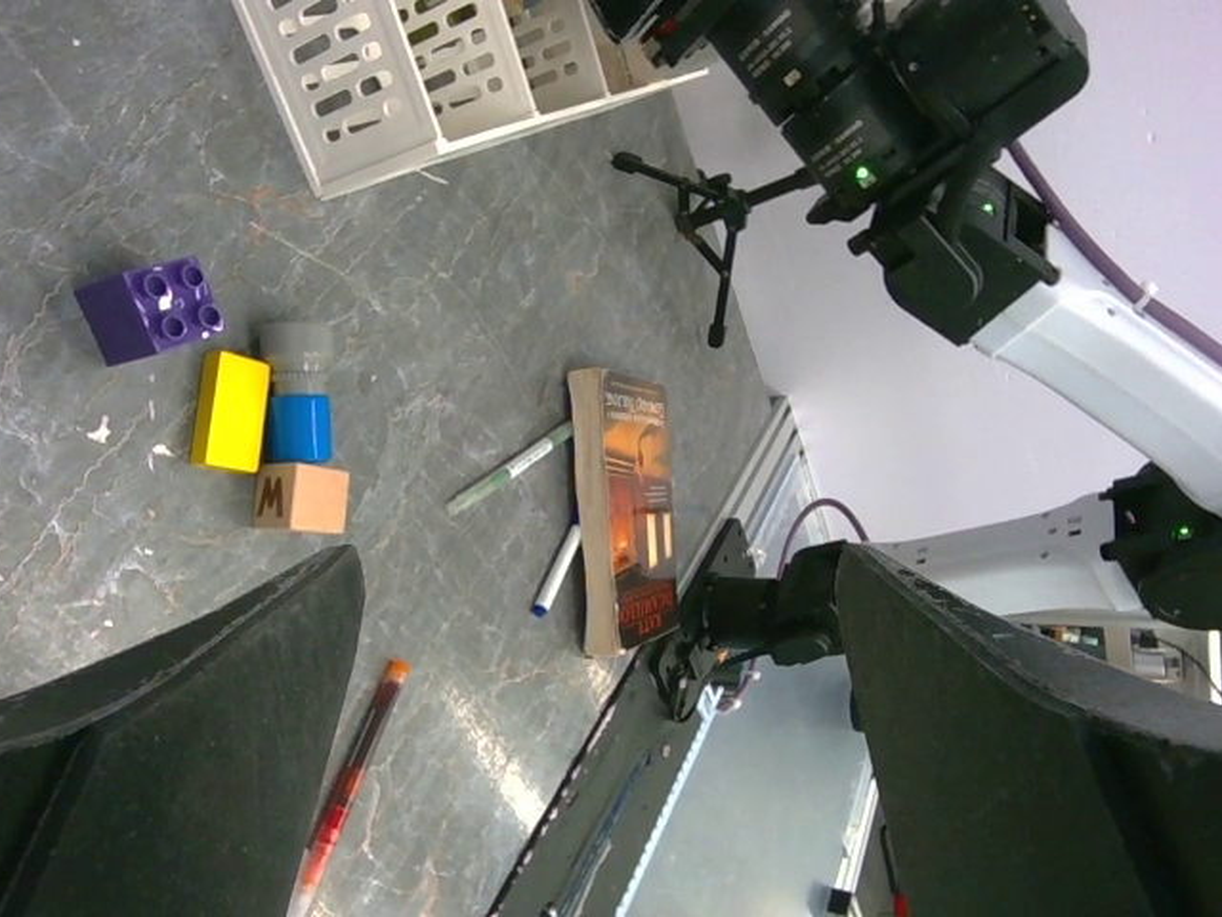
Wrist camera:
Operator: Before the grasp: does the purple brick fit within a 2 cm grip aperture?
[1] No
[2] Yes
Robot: 1
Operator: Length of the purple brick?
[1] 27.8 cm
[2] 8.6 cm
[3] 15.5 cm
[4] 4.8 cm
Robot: 4
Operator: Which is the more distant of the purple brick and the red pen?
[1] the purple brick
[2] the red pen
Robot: 2
